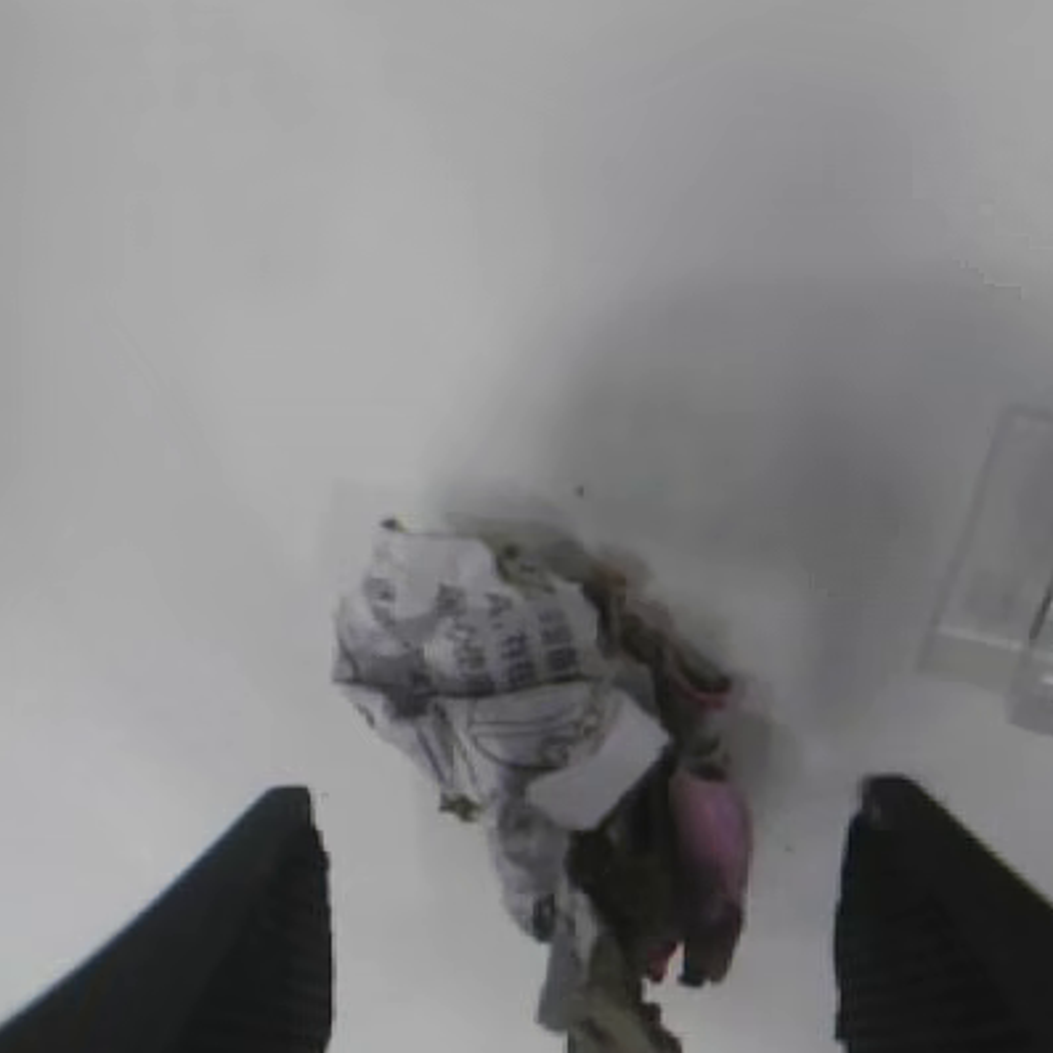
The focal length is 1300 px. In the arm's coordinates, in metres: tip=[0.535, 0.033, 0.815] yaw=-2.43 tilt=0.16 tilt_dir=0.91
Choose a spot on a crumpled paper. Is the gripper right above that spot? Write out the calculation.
Crumpled paper: pixel (545, 797)
Spot straight below the gripper: (575, 820)
Offset right in the picture ≈ -0.002 m
Offset up in the picture ≈ 0.003 m
Picture right, in the arm's axes = (cos(yaw), sin(yaw)) = (cos(-2.43), sin(-2.43)) = (-0.757, -0.653)
Picture up, in the arm's axes = (-sin(yaw), cos(yaw)) = (0.653, -0.757)
Move = offset right × picture right + offset up × picture up = -0.002 × (-0.757, -0.653) + 0.003 × (0.653, -0.757) = (0.003, -0.001) m
Goal = tip + move = (0.535, 0.033) + (0.003, -0.001) = (0.538, 0.032) m
Distance to move = √(0.003² + (-0.001)²) = 0.003 m
Lined up (within 0.02 m)? 0.003 < 0.02, so yes
